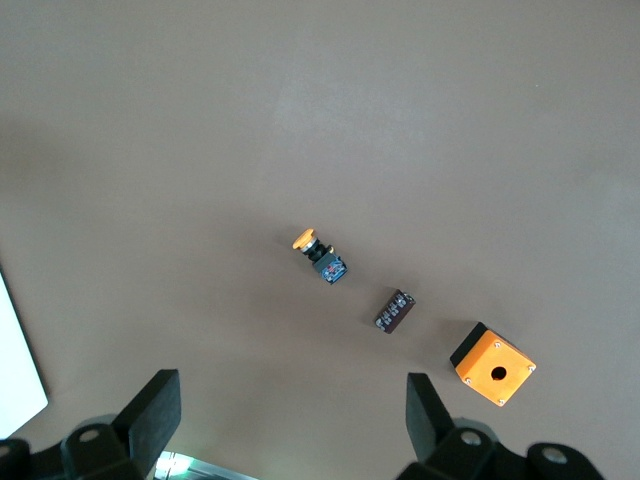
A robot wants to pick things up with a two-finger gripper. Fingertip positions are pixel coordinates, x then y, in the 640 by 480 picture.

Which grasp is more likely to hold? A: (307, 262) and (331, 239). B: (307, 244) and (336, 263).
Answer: A

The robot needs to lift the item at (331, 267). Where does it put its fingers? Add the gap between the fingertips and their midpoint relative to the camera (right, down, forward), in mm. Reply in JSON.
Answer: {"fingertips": [[307, 267], [336, 240]], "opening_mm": 58, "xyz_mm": [-1, 18, 563]}

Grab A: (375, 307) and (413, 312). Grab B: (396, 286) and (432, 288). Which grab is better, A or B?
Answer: A

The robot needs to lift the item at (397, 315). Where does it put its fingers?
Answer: [[381, 300], [406, 319]]

